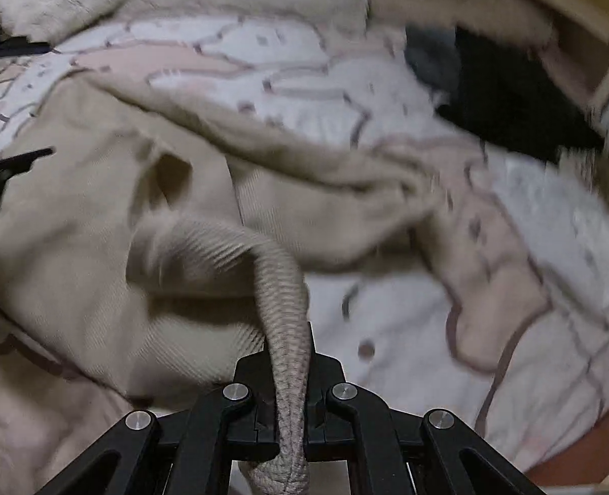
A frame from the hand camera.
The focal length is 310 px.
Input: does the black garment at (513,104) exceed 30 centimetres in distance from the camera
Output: yes
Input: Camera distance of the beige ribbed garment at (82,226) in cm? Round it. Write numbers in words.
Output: seventeen centimetres
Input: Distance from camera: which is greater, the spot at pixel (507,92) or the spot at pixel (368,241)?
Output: the spot at pixel (507,92)
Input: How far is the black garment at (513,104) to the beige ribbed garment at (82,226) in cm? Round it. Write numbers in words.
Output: sixty-five centimetres
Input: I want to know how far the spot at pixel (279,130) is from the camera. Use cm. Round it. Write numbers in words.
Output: thirty-four centimetres
